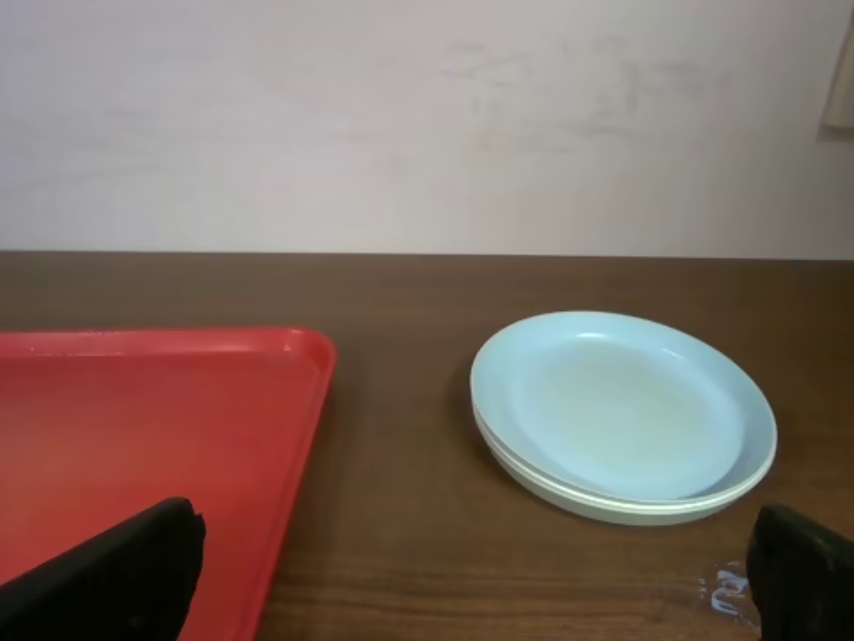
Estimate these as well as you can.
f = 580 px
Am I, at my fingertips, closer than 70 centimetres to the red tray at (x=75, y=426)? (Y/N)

Y

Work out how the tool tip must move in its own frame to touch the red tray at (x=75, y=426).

left 26.1 centimetres, down 14.8 centimetres, forward 23.7 centimetres

